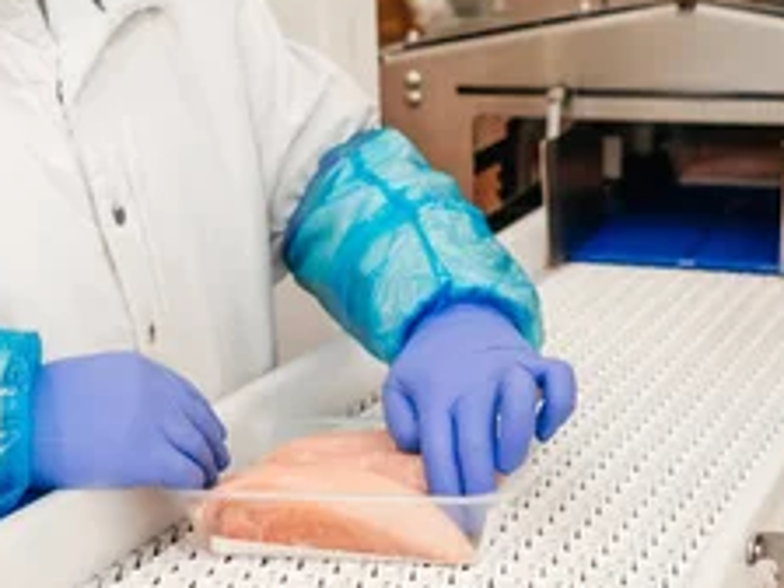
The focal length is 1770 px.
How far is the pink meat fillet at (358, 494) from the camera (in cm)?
113.7
